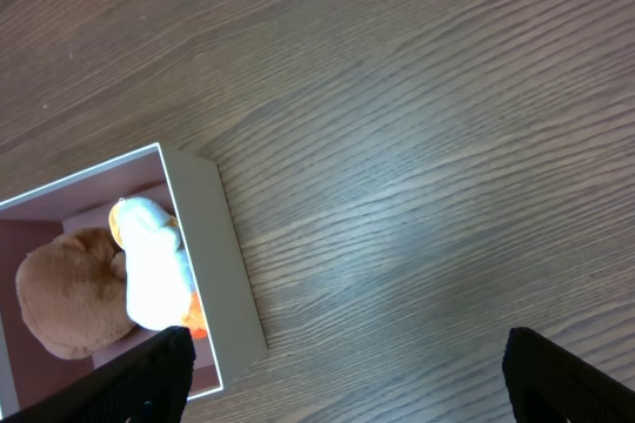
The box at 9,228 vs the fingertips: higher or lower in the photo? Higher
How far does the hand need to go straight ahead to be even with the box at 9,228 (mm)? About 237 mm
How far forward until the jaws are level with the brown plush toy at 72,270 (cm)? About 19.3 cm
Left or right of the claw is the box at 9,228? Left
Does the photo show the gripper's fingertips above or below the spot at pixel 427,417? Above
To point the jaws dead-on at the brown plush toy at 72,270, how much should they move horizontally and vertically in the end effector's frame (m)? 0.227 m left; 0.107 m down
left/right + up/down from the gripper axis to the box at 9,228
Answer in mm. 309 mm left; 90 mm down
